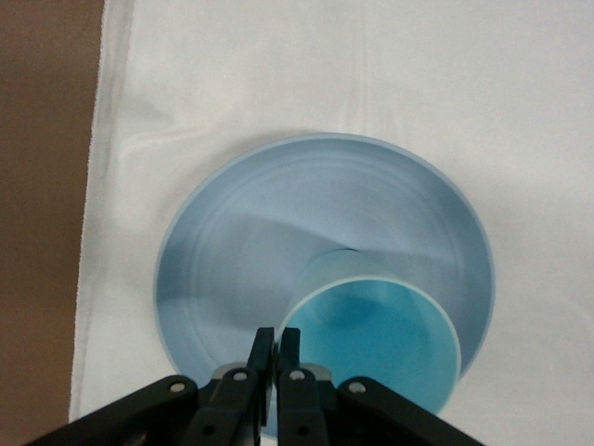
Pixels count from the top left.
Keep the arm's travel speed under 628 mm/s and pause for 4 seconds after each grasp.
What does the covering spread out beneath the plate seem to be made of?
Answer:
It seems to be made of fabric.
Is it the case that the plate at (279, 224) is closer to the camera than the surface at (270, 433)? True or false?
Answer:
False
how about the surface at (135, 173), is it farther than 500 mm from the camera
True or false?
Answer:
False
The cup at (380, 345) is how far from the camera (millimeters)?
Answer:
197 mm
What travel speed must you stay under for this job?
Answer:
I must stay under 628 mm/s.
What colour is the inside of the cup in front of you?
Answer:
The inside of the cup is a bright turquoise blue.
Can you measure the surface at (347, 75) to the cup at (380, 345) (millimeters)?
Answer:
148 mm
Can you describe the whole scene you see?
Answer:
A light blue plate rests on a white cloth, with a turquoise cup on the plate. My black gripper reaches in from the bottom edge, with its finger tips close to the cup. A brown surface shows along the left side.
